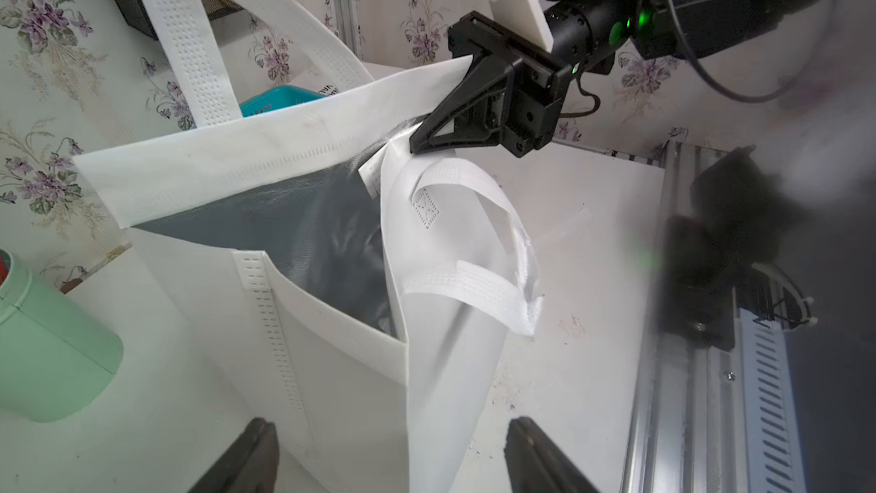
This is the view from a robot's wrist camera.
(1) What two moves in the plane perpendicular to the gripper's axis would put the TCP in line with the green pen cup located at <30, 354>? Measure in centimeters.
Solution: Left 34.6 centimeters, down 14.4 centimeters
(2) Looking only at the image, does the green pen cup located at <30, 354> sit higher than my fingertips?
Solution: Yes
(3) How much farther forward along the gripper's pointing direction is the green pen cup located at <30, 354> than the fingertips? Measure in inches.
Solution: Approximately 7.0 inches
